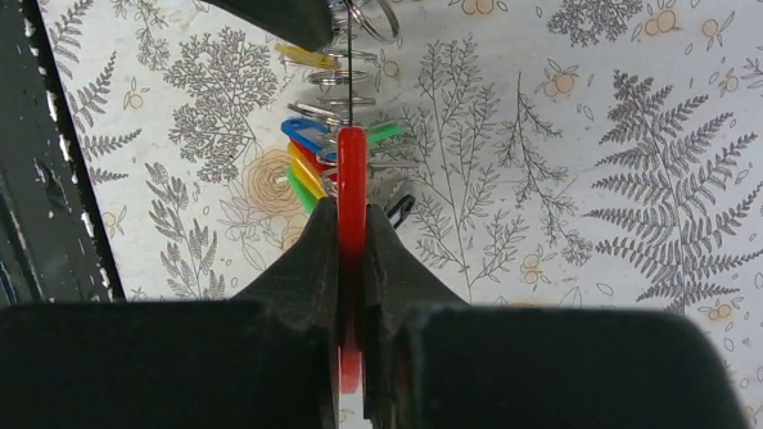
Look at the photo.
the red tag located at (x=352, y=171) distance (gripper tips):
4.6 cm
